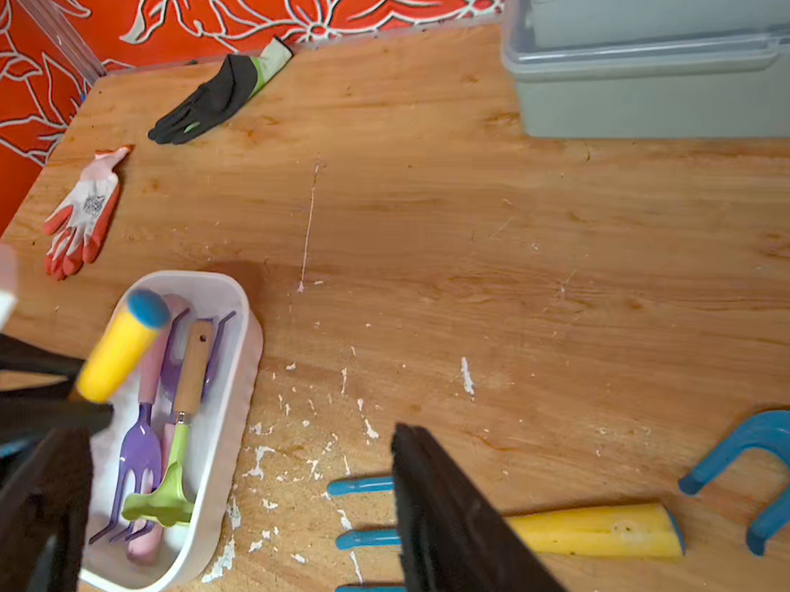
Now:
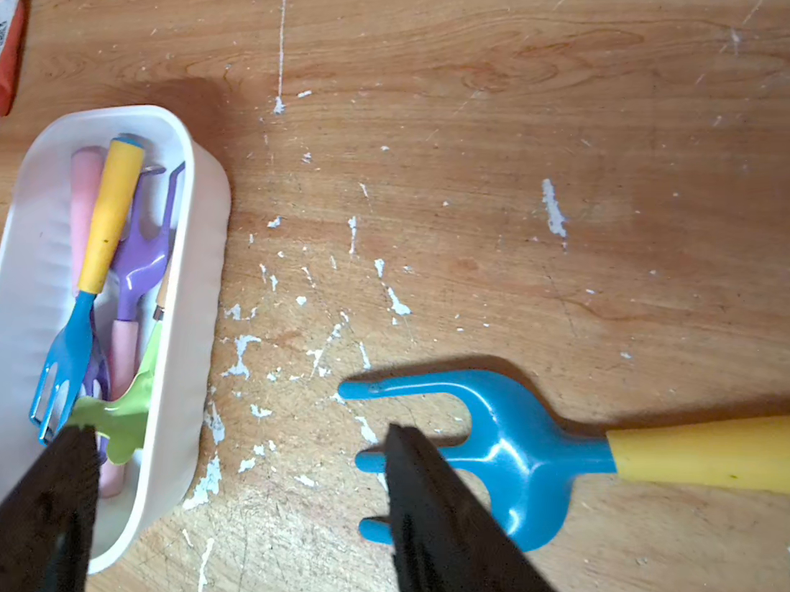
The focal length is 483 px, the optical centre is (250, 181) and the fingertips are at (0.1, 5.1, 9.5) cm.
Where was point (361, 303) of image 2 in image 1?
[346, 428]
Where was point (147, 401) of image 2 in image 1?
[183, 488]
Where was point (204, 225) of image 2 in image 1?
[246, 362]
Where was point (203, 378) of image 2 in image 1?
[229, 477]
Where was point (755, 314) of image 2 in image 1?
[572, 450]
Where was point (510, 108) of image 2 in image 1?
[444, 310]
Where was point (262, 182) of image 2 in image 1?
[285, 337]
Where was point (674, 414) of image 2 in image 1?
[530, 510]
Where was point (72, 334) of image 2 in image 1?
[144, 440]
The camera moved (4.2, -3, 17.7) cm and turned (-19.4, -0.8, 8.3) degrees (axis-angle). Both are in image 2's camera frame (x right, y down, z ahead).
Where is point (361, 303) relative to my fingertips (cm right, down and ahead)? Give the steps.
Match in image 1: (346, 428)
Lens distortion: small, but non-square pixels can throw off triangulation
Depth by eye ≈ 27.7 cm
Right of the camera ≈ 6.4 cm
Down from the camera ≈ 6.5 cm
Offset = (right, down, depth) - fingertips = (6.4, 6.5, 27.7) - (0.1, 5.1, 9.5) = (6.3, 1.4, 18.2) cm
Between the fingers? no
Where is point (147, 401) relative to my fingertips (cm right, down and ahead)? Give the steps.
Match in image 1: (183, 488)
Lens distortion: small, but non-square pixels can throw off triangulation
Depth by eye ≈ 30.8 cm
Right of the camera ≈ -6.6 cm
Down from the camera ≈ 13.1 cm
Offset = (right, down, depth) - fingertips = (-6.6, 13.1, 30.8) - (0.1, 5.1, 9.5) = (-6.7, 8.0, 21.3) cm
Between the fingers? no
